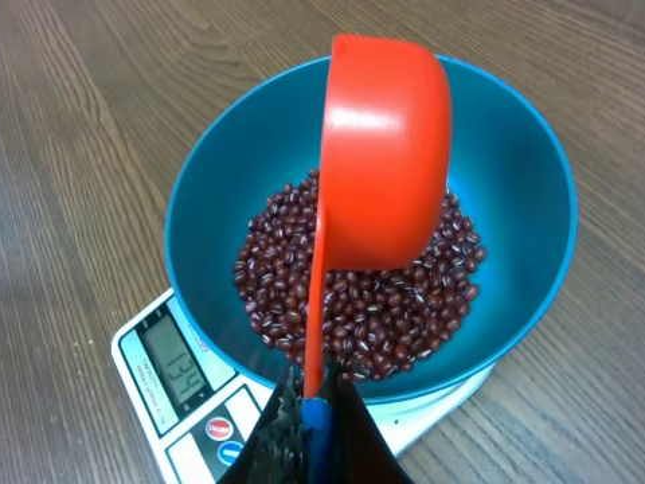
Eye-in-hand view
the spot at pixel (575, 101) depth from viewpoint: 30.7 cm
larger camera distance the red plastic scoop at (386, 149) or the spot at pixel (82, 461): the spot at pixel (82, 461)
the spot at pixel (206, 143) range from camera: 21.0 cm
the spot at pixel (462, 292) z distance from camera: 21.1 cm
